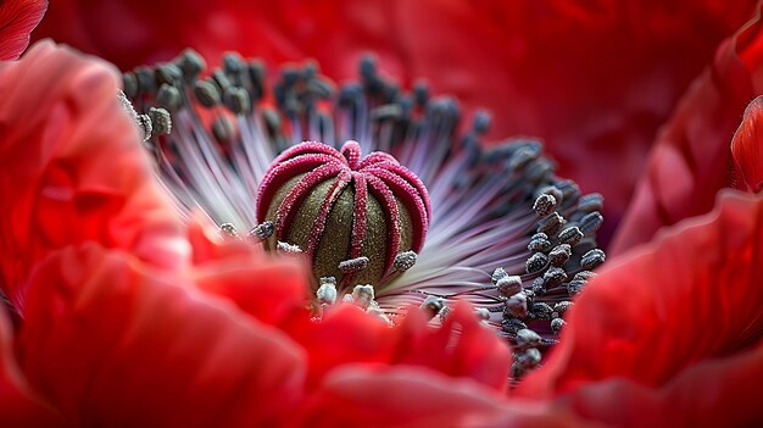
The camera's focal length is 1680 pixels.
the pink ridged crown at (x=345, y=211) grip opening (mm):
13
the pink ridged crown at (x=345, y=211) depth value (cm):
13
